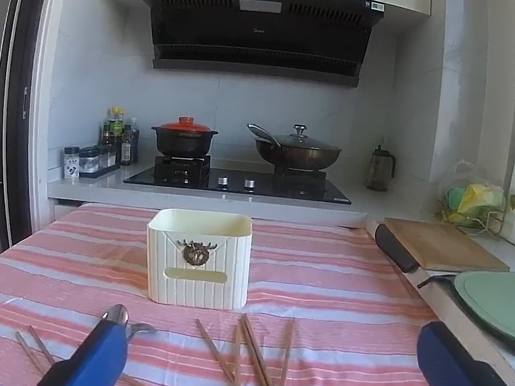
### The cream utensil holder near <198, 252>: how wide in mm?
157 mm

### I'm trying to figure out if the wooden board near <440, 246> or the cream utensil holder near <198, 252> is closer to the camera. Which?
the cream utensil holder

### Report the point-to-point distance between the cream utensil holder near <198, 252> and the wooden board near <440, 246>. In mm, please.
527 mm

